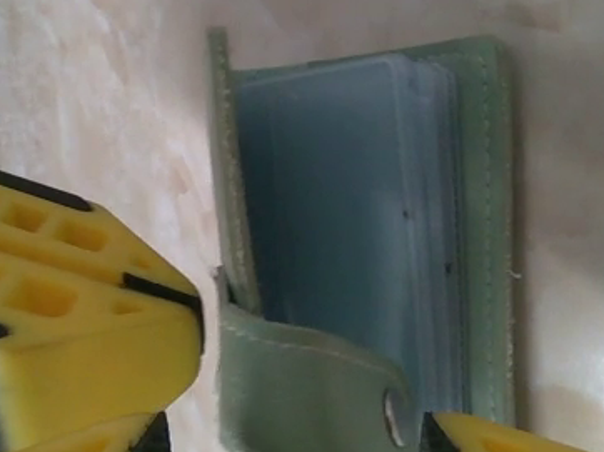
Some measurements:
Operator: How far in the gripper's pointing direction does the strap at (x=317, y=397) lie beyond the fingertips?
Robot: about 1.5 centimetres
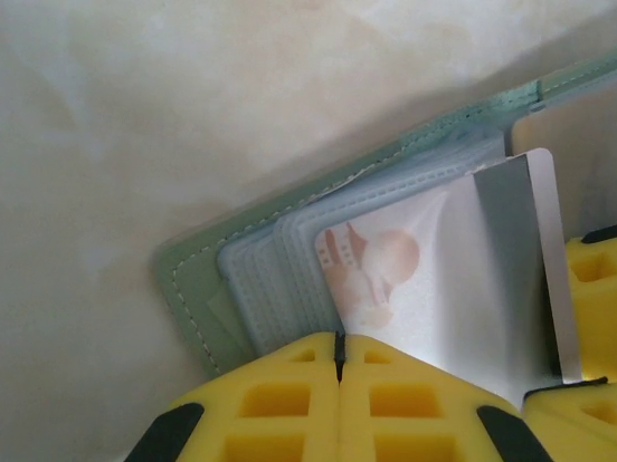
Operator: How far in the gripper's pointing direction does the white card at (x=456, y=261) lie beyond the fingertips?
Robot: about 1.7 centimetres
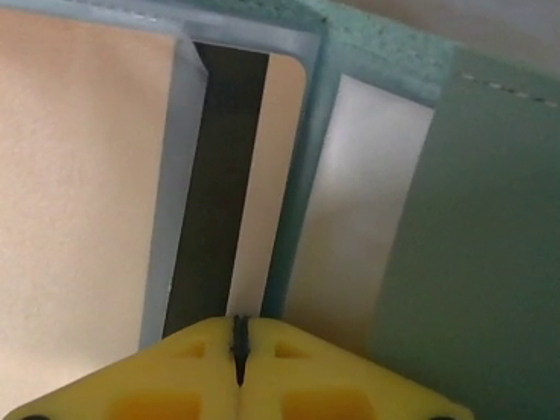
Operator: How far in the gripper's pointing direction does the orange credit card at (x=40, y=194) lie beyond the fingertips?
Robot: about 0.8 centimetres
